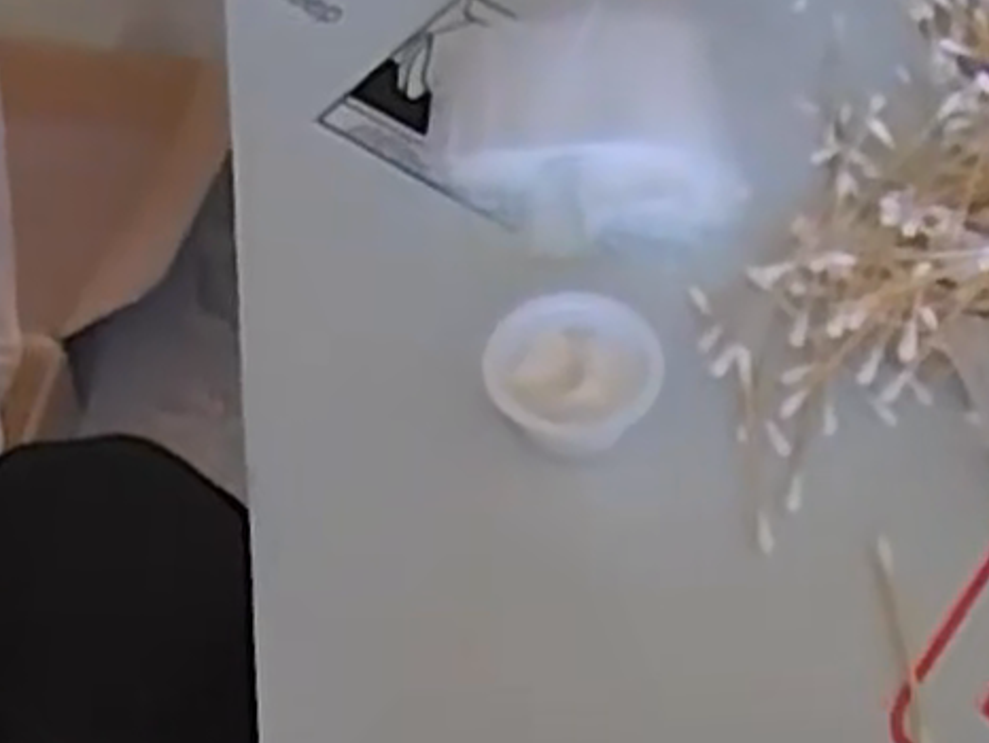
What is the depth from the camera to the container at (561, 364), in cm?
51.8
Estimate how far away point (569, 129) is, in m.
0.584
